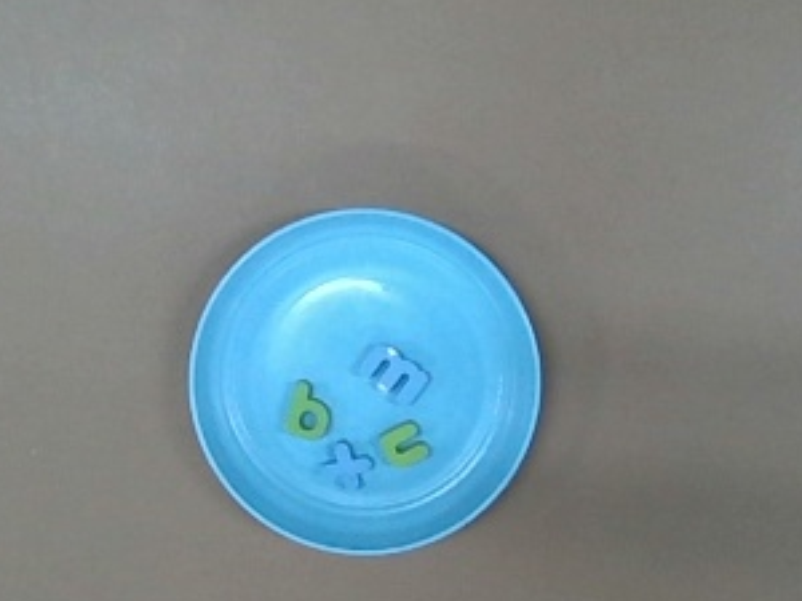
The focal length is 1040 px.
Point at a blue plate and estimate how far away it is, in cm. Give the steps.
Position in the image: (364, 369)
Opposite edges: (242, 259), (488, 505)
Apparent size = sqrt((488 - 242)^2 + (505 - 259)^2) = 348 px
Actual size: about 19.9 cm
Depth = focal length * actual size / apparent size = 1040 * 19.9 / 348 = 59.5 cm
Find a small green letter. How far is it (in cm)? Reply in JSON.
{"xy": [311, 418], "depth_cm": 61.1}
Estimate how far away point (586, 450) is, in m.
0.619
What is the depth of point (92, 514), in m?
0.625
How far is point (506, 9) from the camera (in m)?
0.591
